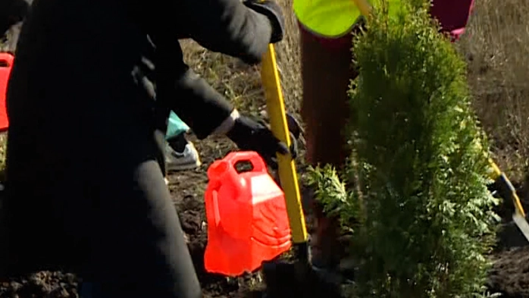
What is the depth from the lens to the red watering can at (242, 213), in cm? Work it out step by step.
Opposite edges: (247, 151), (247, 273)
True size across the view ≈ 38.4 cm
Size in the image = 273 - 151 = 122 px
Focal length ≈ 1100 px
Depth = focal length × true size / size in the image = 1100 × 38.4 / 122 = 346.2 cm
